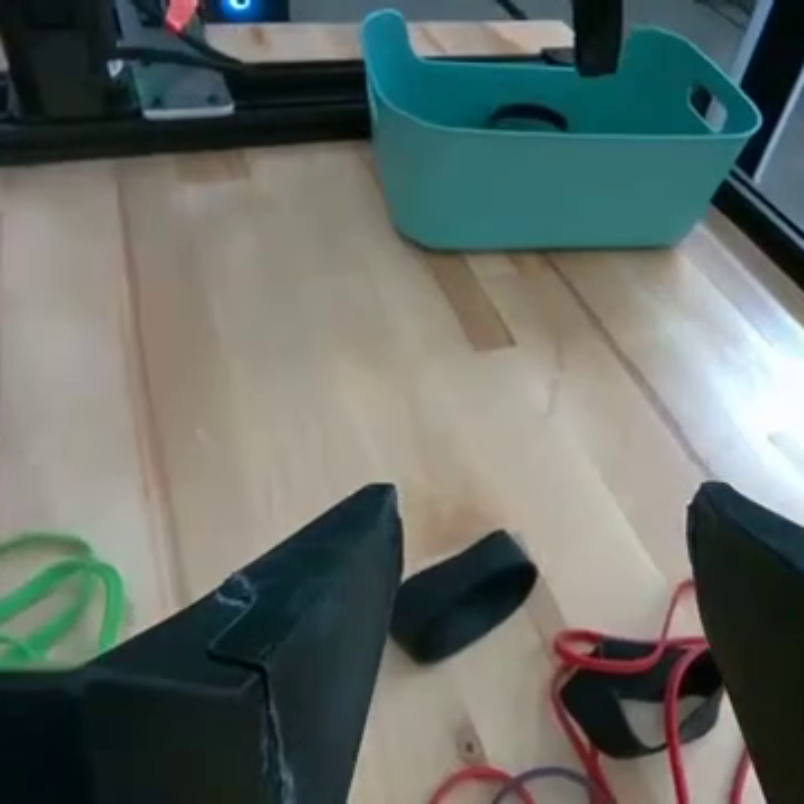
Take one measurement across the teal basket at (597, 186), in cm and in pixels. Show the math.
True size ≈ 20.0 cm
Edge pixels: (374, 130), (753, 130)
Size in pixels = 753 - 374 = 379 px
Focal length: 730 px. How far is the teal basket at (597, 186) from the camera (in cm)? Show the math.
Distance from the camera = focal length * true size / size in pixels = 730 * 20.0 / 379 = 38.5 cm
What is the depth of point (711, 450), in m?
0.32
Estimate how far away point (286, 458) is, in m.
0.28
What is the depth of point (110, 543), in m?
0.25
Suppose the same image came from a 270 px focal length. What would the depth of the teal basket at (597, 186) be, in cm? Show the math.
Distance from the camera = focal length * true size / size in pixels = 270 * 20.0 / 379 = 14.2 cm
